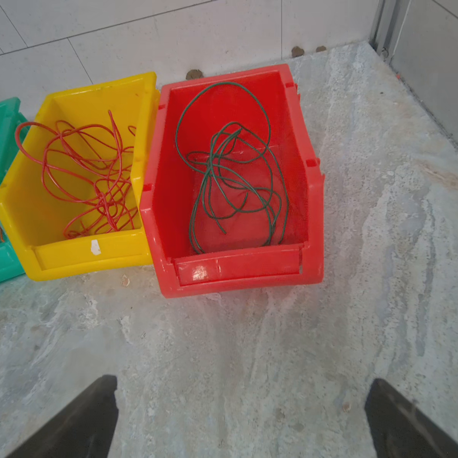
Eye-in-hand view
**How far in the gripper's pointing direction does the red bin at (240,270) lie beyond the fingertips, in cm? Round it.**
It's 10 cm.

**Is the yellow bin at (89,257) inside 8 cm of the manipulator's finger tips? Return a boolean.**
false

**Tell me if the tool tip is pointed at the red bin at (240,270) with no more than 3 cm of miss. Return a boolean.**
true

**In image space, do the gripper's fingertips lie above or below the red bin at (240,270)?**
In the 2D image, the gripper's fingertips are below the red bin at (240,270).

